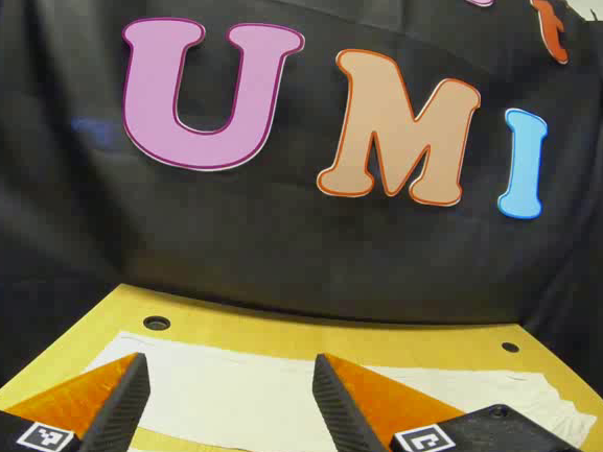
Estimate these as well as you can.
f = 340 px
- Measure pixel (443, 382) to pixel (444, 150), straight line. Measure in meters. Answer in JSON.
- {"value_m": 0.502}
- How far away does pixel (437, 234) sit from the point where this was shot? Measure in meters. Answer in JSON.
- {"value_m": 0.646}
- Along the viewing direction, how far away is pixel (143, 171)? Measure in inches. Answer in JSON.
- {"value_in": 21.5}
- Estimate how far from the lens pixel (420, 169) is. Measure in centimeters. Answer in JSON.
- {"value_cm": 60.9}
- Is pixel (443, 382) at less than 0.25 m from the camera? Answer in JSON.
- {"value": false}
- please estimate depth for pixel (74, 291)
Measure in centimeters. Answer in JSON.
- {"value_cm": 59.7}
